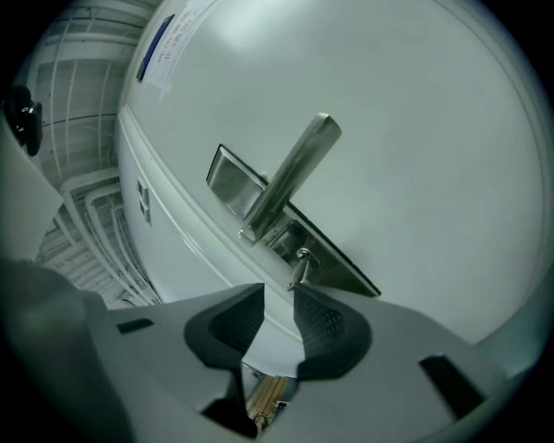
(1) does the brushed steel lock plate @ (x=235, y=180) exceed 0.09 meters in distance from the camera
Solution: Yes
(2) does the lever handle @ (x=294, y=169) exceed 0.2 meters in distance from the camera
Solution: No
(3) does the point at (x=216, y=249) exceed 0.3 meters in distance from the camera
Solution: No
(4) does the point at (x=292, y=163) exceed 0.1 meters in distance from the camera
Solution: No
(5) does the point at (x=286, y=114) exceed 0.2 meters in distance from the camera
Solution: No
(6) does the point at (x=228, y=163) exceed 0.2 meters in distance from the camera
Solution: No
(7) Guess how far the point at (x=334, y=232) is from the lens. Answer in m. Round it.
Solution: 0.15 meters
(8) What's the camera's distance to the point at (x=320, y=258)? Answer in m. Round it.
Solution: 0.16 meters
